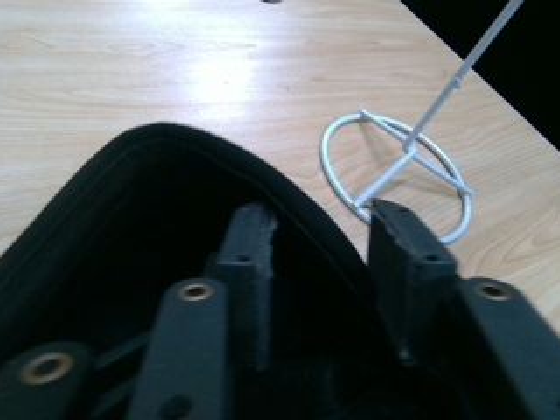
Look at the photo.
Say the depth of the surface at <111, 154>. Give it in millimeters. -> 113
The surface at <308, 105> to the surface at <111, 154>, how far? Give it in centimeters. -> 24.2
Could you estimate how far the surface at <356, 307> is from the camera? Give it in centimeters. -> 9.6
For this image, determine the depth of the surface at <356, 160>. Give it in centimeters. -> 30.7
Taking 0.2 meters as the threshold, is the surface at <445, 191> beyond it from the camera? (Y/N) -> Y
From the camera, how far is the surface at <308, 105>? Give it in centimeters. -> 33.0
